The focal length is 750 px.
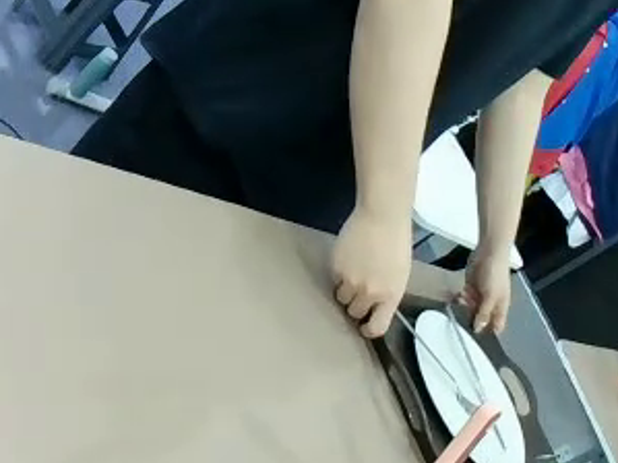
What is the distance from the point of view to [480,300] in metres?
1.13

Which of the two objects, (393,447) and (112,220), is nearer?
(112,220)

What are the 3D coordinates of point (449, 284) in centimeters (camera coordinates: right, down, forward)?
(22.6, 8.4, 119.4)

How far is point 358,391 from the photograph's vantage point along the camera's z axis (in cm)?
78.4

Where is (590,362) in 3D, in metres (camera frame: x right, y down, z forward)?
(0.856, 0.390, 2.151)

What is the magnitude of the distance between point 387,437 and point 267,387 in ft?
0.60

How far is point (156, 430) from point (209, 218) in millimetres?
271

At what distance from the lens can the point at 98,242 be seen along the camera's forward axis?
600mm

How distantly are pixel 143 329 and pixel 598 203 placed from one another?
2.78 metres

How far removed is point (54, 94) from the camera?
2.21m

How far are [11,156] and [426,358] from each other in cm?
56.3

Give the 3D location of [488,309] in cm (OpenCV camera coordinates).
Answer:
(27.5, 11.7, 112.2)

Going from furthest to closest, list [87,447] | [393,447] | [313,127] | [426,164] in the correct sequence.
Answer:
[426,164] → [313,127] → [393,447] → [87,447]

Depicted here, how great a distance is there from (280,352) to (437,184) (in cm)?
90.6

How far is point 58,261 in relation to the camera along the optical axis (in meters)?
0.55

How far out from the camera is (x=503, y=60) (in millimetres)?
832

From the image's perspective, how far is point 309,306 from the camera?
31.84 inches

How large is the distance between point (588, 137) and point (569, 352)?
1.23 metres

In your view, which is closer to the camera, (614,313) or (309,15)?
(309,15)

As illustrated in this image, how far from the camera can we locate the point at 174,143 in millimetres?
898

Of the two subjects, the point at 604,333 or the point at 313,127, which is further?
the point at 604,333

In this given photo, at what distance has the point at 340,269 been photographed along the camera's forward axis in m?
0.82

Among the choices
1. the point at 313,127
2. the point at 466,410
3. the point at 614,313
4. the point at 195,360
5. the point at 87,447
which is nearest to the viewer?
the point at 87,447
